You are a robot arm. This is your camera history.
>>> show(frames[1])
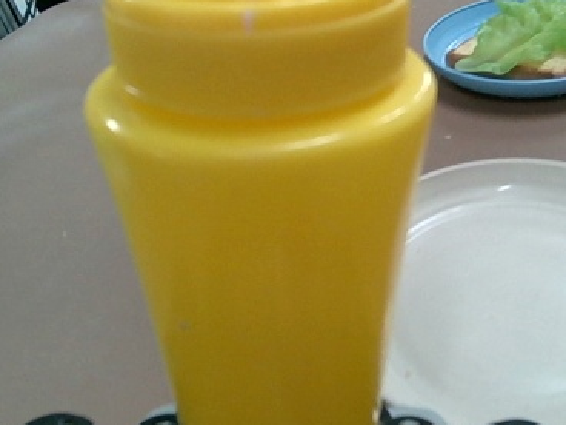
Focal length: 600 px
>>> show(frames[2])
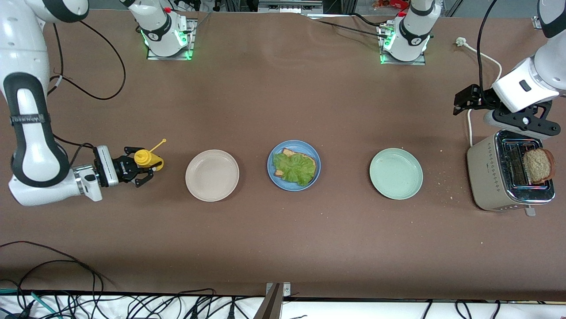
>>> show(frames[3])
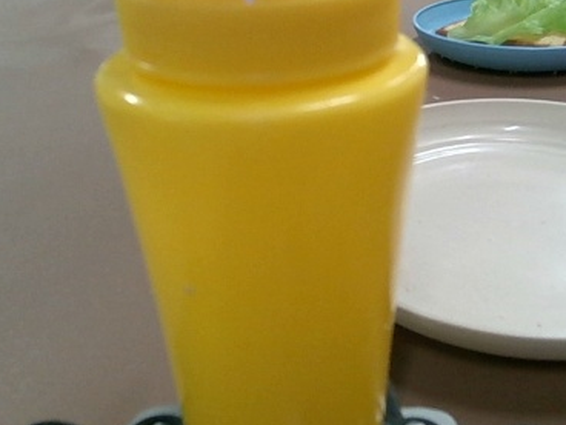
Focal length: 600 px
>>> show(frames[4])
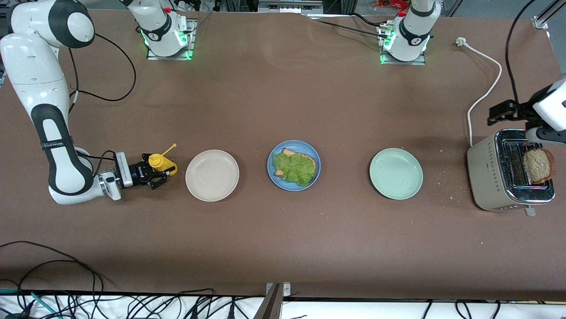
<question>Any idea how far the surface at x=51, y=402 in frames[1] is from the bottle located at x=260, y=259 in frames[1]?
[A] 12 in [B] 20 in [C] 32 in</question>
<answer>A</answer>
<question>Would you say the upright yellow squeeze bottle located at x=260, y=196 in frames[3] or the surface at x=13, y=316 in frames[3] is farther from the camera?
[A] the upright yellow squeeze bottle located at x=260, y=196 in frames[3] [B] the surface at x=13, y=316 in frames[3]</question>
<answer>B</answer>
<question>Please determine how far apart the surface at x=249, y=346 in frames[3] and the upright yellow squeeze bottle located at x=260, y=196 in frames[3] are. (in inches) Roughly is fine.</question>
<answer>1 in</answer>
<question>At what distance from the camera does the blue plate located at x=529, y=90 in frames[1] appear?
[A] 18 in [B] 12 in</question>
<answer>A</answer>
